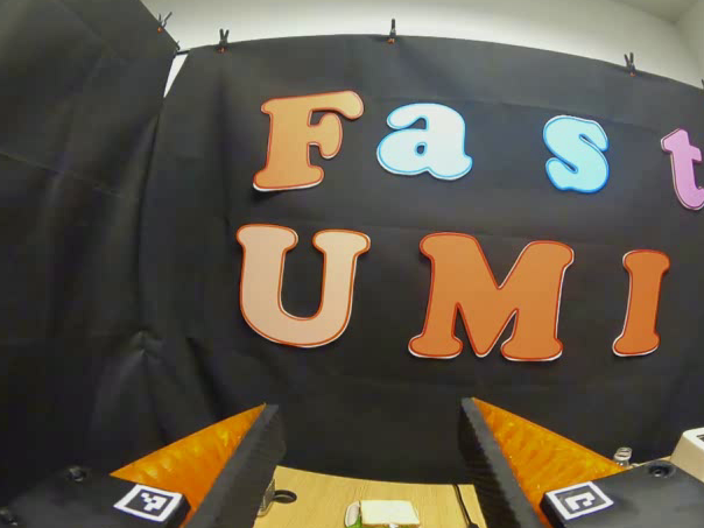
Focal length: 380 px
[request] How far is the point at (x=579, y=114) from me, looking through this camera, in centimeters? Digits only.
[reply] 75.0
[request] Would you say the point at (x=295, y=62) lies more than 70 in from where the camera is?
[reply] nope
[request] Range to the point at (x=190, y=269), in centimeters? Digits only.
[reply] 87.0
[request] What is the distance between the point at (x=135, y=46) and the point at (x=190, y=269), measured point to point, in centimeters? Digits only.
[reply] 71.5
